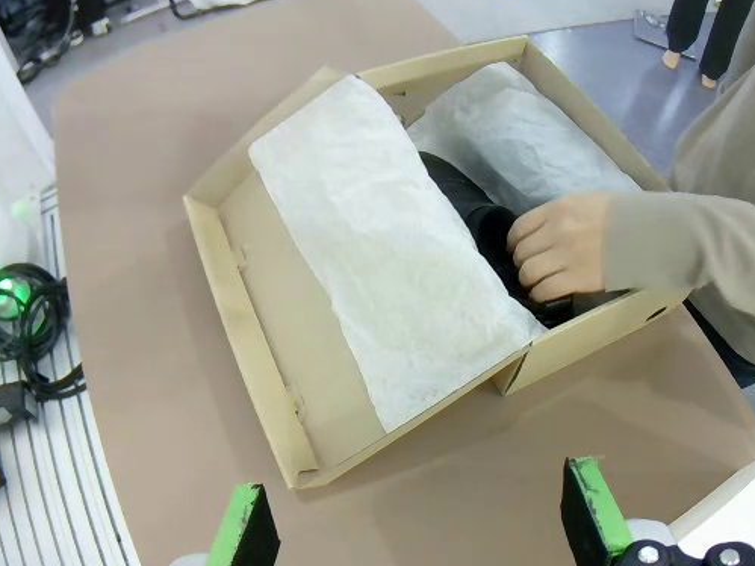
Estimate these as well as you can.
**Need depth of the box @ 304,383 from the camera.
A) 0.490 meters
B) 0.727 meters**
A)

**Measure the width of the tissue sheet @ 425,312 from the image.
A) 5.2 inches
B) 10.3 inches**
A)

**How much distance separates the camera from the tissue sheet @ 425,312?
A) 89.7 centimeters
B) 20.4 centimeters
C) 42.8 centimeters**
C)

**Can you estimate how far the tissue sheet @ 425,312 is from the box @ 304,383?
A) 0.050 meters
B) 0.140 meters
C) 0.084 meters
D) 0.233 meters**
B)

